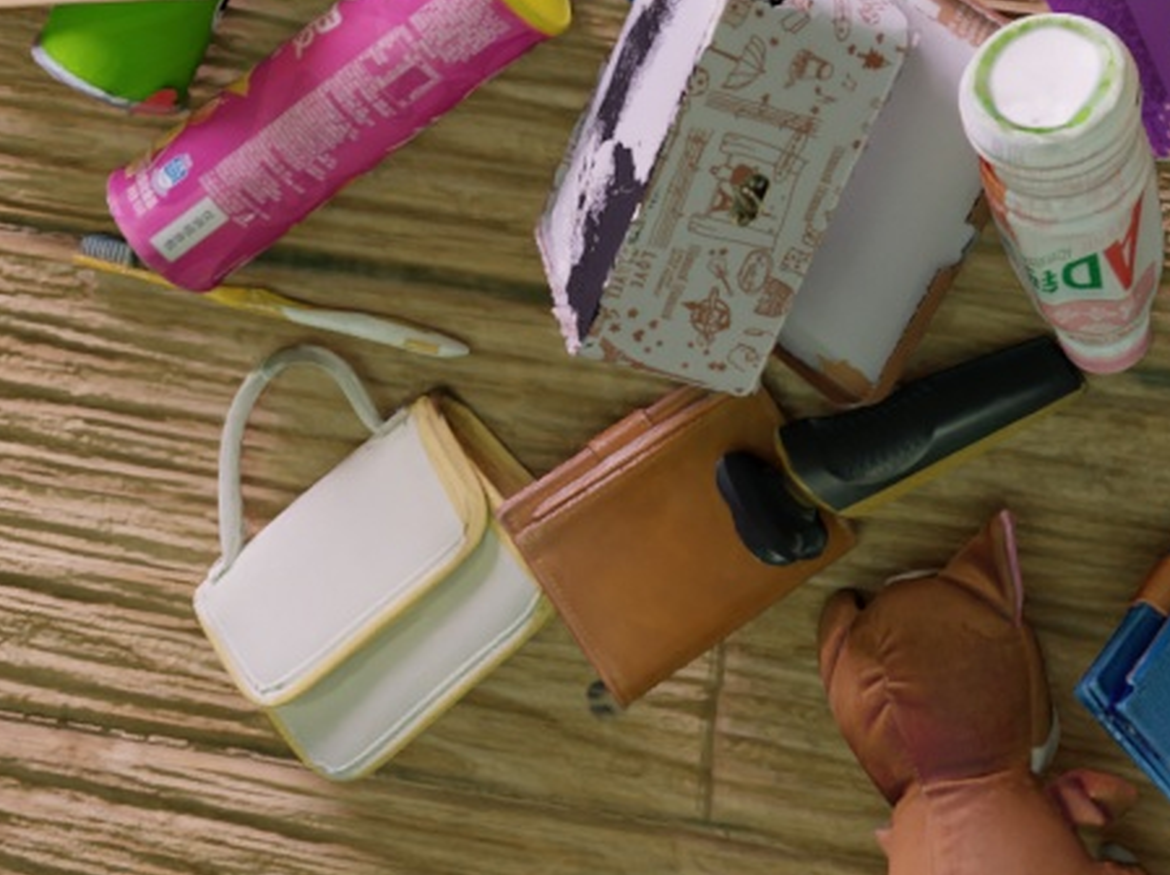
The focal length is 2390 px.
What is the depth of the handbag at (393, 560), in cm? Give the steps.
Opposite edges: (236, 390), (490, 673)
True size ≈ 17.5 cm
Size in the image = sqrt((490 - 236)^2 + (673 - 390)^2) = 380 px
Distance = focal length * true size / size in the image = 2390 * 17.5 / 380 = 110.1 cm
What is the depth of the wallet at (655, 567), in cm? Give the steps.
Opposite edges: (526, 570), (783, 416)
True size ≈ 13.3 cm
Size in the image = sqrt((783 - 526)^2 + (570 - 416)^2) = 300 px
Distance = focal length * true size / size in the image = 2390 * 13.3 / 300 = 106.0 cm
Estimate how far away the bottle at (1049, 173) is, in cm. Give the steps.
Opposite edges: (1029, 14), (1105, 376)
True size ≈ 14.9 cm
Size in the image = sqrt((1105 - 1029)^2 + (376 - 14)^2) = 370 px
Distance = focal length * true size / size in the image = 2390 * 14.9 / 370 = 96.2 cm
